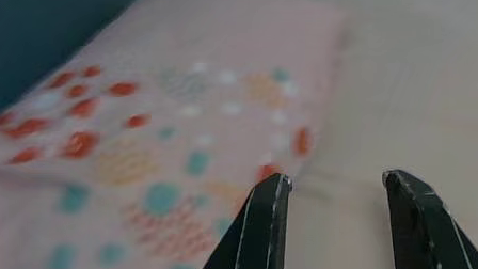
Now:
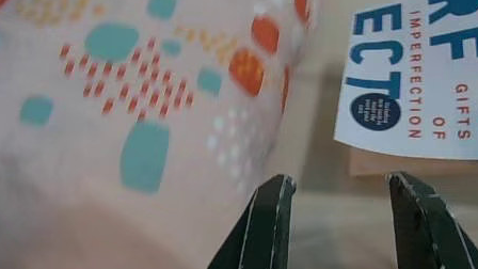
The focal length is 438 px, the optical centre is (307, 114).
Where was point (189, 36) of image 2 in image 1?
[214, 190]
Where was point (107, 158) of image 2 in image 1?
out of view
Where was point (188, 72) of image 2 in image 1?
[211, 221]
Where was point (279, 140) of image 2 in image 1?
hidden
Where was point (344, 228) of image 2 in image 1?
out of view
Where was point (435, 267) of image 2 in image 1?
on the gripper
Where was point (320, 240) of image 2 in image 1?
out of view
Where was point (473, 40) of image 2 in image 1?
hidden
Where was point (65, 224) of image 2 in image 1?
out of view
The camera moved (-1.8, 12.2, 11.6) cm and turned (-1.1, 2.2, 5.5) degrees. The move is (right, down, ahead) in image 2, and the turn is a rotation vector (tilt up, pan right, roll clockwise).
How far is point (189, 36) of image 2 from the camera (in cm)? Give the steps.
Match in image 1: (214, 190)
Lens distortion: small
With the camera's turn undone = (214, 190) rotated by (1.1, -2.2, -5.5) degrees = (204, 191)
Disparity in y = 191 - 36 = 155 px
Pixels from centre = 191 - 114 = 77 px
Depth = (focal length · move down - pixels from centre · move ahead) / disparity = (438 · 12.2 - 77 · 11.6) / 155 = (5343.6 - 893.2) / 155 = 4450.4 / 155 = 28.7 cm
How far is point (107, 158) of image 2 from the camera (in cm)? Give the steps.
Match in image 1: out of view, so can't triangulate
Estimated depth ≈ 22.5 cm
